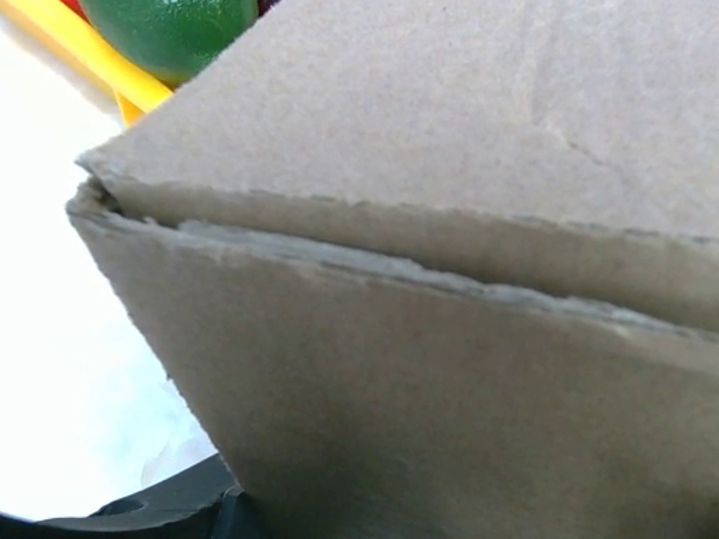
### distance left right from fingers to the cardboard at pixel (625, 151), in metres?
0.016 metres right

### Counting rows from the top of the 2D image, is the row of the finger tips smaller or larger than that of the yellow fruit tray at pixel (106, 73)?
larger

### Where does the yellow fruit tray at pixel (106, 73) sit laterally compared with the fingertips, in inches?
5.6 inches left

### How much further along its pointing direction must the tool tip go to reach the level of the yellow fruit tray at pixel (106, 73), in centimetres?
15.1 centimetres

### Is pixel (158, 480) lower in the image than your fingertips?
yes

